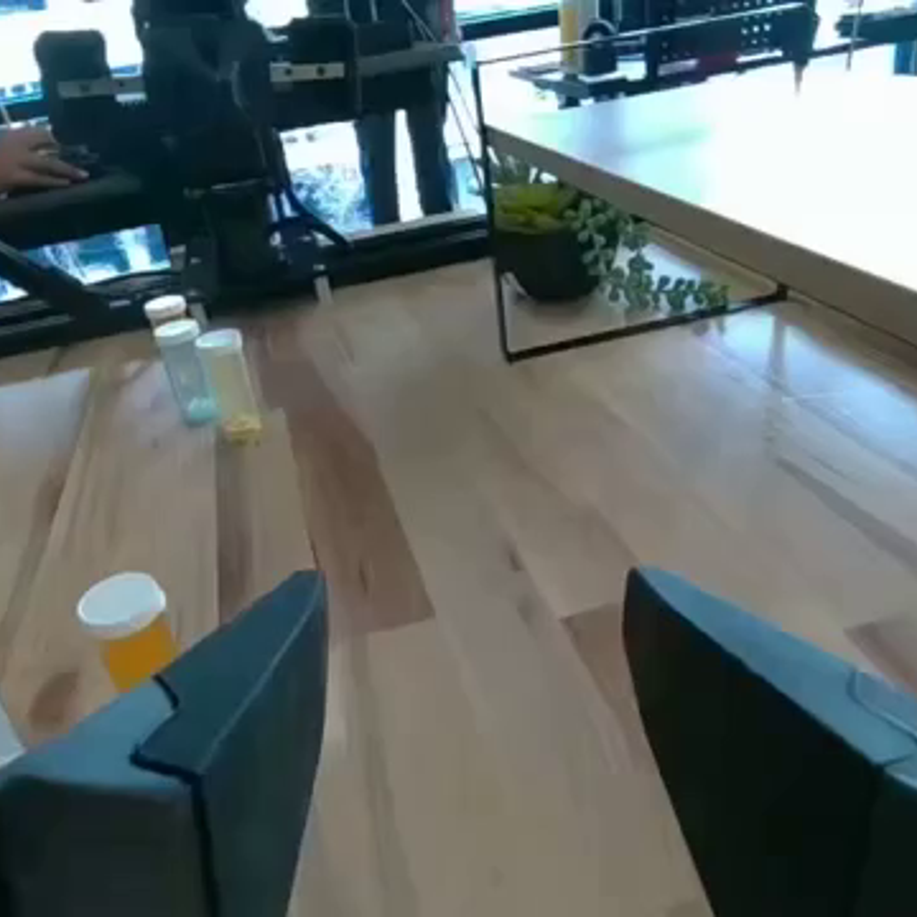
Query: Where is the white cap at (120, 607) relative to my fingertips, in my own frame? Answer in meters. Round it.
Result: 0.10 m left; 0.08 m down; 0.13 m forward
